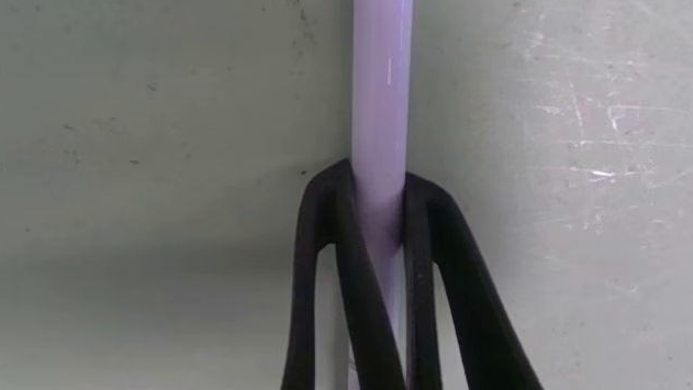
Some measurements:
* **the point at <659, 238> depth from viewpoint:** 11.7 cm
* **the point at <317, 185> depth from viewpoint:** 11.1 cm
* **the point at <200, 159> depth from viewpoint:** 10.7 cm
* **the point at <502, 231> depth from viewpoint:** 11.5 cm
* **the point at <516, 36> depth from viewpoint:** 10.3 cm
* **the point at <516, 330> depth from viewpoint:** 12.3 cm
